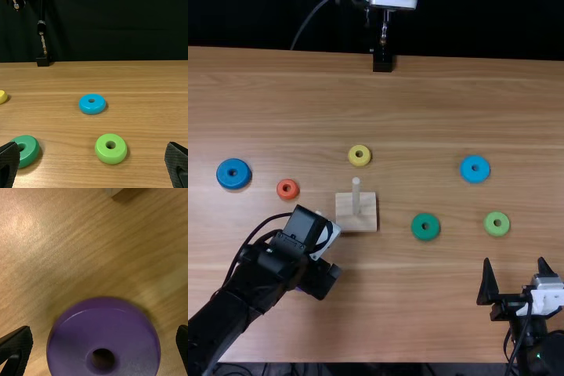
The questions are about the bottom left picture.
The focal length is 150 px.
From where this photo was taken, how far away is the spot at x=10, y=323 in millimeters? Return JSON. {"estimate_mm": 120}
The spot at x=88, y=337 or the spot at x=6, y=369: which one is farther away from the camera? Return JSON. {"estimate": "spot at x=88, y=337"}
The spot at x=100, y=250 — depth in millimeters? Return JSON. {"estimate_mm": 106}
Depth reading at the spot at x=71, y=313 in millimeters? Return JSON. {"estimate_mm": 95}
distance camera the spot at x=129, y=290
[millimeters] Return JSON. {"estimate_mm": 109}
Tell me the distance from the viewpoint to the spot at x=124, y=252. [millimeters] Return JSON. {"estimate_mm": 105}
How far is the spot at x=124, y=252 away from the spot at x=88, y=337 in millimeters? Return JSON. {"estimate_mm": 60}
